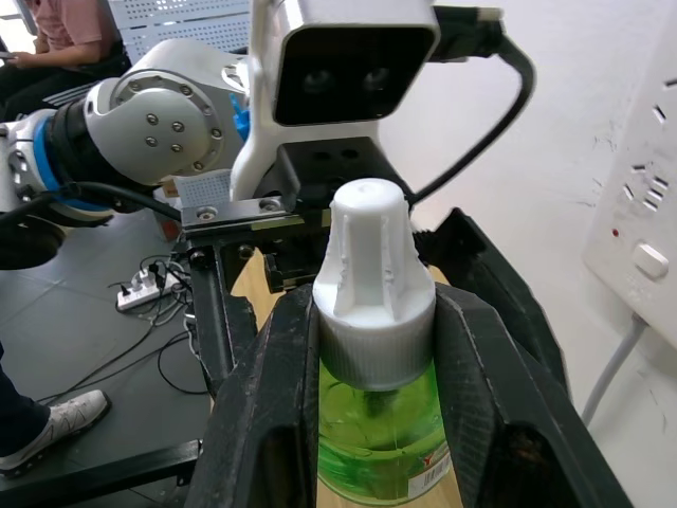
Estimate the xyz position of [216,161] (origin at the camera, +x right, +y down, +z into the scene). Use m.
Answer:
(-0.064, -0.049, 0.216)

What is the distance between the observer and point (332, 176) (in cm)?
13.7

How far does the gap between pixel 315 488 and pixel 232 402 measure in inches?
0.89

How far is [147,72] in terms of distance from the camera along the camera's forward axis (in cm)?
19.0

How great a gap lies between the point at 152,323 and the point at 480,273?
133.2 cm

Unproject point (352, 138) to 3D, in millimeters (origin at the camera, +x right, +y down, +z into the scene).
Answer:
(5, -41, 146)

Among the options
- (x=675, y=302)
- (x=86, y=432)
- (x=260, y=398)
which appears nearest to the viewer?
(x=260, y=398)

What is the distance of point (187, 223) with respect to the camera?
127 mm

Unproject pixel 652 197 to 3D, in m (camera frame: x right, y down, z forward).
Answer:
(0.155, -0.028, 0.201)

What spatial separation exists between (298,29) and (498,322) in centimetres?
8.1

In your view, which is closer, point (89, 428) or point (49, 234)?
point (49, 234)

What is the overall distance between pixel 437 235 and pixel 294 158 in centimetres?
5.7

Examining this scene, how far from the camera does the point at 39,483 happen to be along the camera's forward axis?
0.85 m

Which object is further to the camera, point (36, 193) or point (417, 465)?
point (36, 193)

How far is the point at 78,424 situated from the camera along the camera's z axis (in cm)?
100.1

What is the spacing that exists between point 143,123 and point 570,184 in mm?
291

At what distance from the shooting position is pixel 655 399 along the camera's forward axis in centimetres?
26.7

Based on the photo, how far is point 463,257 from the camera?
0.14 meters

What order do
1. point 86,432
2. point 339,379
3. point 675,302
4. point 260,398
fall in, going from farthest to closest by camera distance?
point 86,432
point 675,302
point 339,379
point 260,398

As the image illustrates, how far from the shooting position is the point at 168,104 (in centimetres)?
19.3

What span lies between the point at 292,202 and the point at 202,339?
0.169ft

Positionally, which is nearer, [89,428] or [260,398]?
[260,398]

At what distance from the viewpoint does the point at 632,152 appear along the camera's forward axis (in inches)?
8.35
